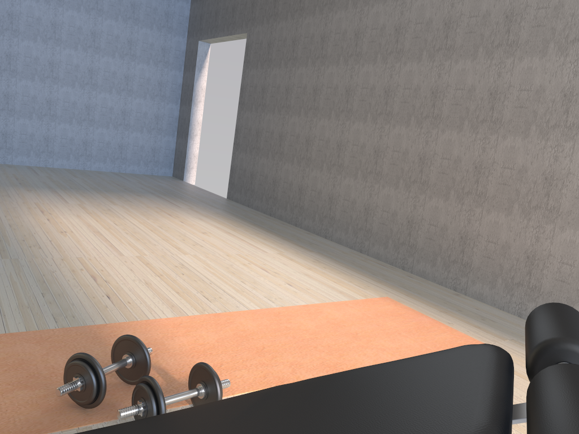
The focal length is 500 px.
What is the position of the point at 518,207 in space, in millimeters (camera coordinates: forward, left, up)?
(3201, -1464, 63)

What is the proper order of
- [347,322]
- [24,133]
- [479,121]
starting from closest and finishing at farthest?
[347,322]
[479,121]
[24,133]

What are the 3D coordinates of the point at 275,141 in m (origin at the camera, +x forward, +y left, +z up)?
(5.53, 0.15, 0.83)

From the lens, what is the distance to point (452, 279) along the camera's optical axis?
360 cm

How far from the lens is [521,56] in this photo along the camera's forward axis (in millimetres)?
3210

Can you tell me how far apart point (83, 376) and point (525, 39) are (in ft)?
10.3

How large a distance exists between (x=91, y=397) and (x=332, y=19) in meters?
4.20

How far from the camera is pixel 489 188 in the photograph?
3.38 meters

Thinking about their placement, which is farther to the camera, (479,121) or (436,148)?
(436,148)

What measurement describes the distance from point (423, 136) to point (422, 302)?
4.41 ft

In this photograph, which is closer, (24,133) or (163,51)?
(24,133)

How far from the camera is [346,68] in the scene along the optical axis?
459cm

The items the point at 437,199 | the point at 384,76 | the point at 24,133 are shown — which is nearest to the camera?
the point at 437,199

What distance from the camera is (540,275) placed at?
10.1ft

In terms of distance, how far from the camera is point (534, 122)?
3.13m

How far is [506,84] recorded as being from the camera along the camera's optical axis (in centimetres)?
329

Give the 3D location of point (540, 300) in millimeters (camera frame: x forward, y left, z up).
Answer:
(3072, -1537, -511)

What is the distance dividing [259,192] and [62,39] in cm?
351

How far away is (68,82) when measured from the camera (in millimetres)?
6834

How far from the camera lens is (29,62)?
21.4 feet

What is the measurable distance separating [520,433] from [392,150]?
266 centimetres

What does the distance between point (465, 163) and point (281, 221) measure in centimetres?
231
